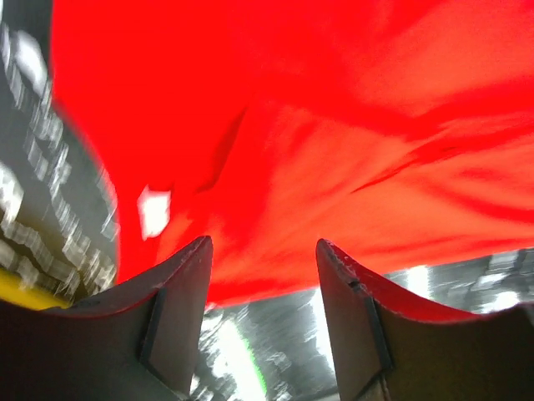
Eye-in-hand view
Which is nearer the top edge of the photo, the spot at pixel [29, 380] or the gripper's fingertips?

the gripper's fingertips

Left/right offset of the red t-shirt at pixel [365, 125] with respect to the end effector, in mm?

74 mm right

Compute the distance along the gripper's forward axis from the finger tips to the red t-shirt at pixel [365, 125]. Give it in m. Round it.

0.12 m

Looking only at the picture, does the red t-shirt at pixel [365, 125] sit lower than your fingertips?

no

